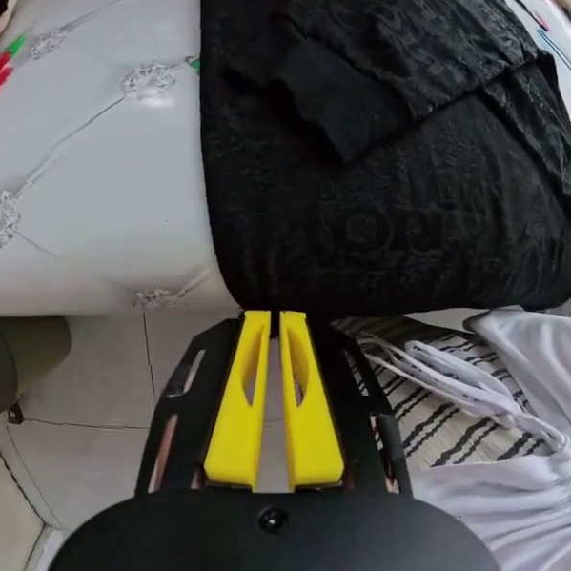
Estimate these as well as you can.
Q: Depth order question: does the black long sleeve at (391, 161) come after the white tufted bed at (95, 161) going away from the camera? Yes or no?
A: yes
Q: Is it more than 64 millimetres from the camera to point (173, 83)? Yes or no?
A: yes
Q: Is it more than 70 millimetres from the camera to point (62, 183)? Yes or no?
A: yes
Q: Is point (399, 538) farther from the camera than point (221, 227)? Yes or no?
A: no
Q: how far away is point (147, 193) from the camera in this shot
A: 118 millimetres
